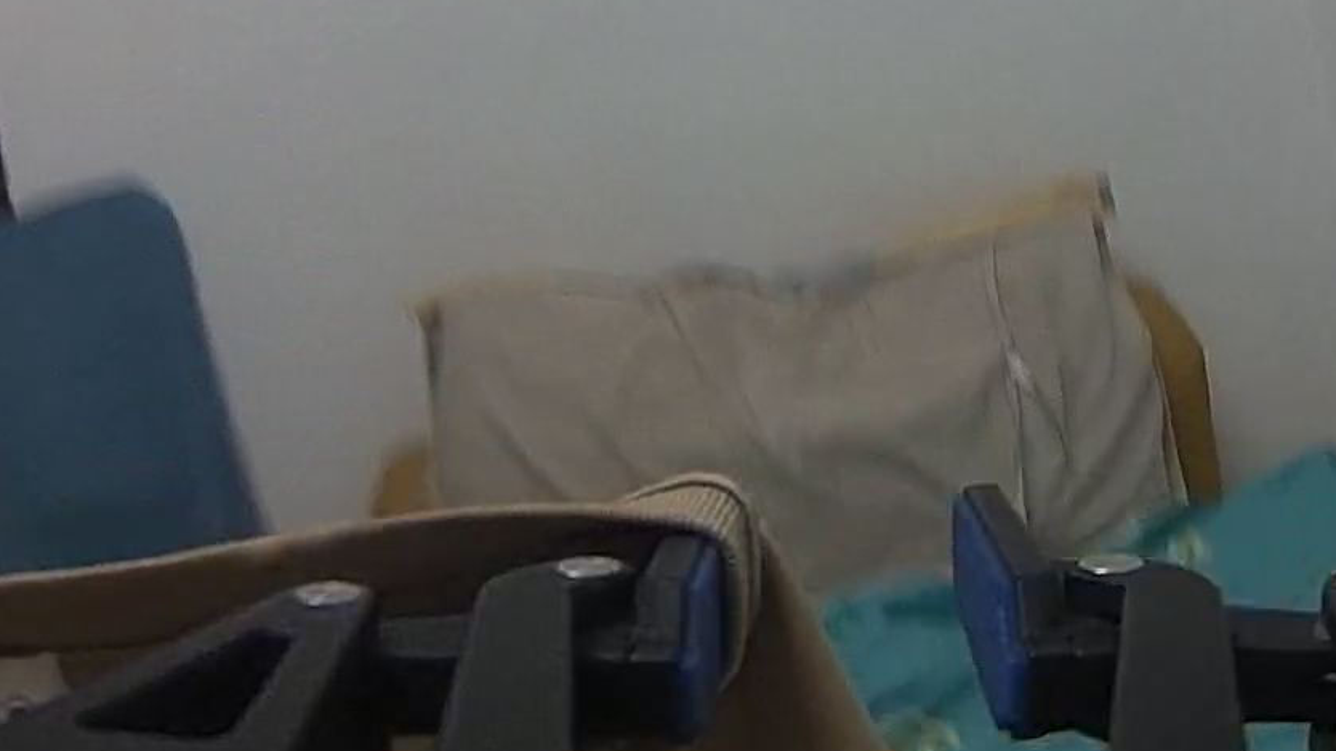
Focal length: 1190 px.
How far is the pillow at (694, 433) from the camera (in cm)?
111.4
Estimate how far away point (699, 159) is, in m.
1.222
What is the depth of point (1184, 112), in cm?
126.1
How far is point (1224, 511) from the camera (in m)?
1.032
